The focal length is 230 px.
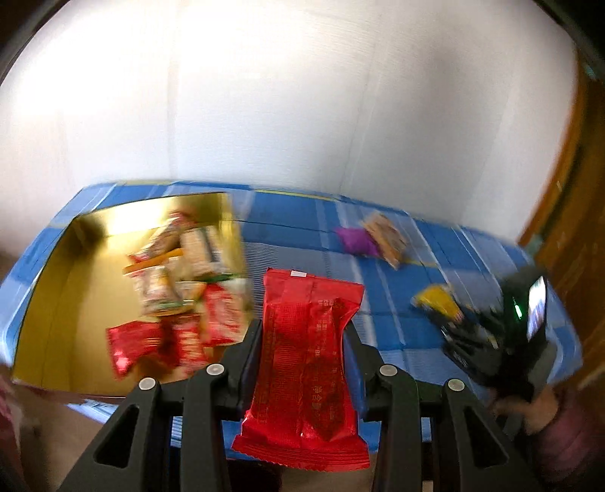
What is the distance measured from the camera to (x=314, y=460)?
0.233 feet

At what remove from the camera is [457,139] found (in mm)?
407

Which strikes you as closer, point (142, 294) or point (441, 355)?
point (142, 294)

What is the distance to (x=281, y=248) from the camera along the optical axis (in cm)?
33.0

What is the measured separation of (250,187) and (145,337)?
14.53 inches

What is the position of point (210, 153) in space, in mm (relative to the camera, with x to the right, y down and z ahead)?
(-193, -236, 431)

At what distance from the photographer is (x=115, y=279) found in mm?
236

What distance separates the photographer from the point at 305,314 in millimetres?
116

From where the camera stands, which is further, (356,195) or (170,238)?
(356,195)

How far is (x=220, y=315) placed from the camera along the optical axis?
20.8cm

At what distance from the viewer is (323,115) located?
0.39 meters

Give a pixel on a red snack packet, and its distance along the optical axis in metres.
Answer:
(306, 363), 0.099 metres

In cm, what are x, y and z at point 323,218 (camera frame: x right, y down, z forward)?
(4.0, -8.0, 40.8)

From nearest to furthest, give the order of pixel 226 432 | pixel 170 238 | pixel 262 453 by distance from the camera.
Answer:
pixel 262 453
pixel 226 432
pixel 170 238

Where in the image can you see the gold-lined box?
[64, 299]

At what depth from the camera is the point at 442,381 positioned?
206 millimetres

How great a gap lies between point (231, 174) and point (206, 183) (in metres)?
0.06

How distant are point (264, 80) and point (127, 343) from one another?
46.2 centimetres

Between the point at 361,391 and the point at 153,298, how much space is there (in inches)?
8.43
